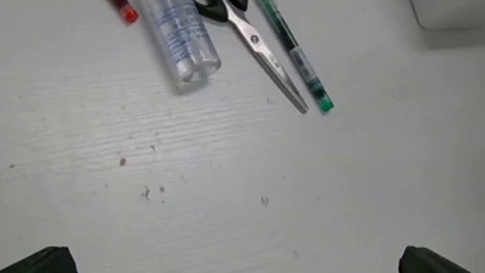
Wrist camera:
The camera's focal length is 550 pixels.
1. Should someone who says the bottle at (165, 2) appears left of the gripper in the wrist camera view be corrected?
[A] yes
[B] no
[B] no
2. Nudging the bottle at (165, 2) sideways with fingers on its left side in the camera's view: toward the gripper or away from the gripper?
[A] away from the gripper
[B] toward the gripper
[B] toward the gripper
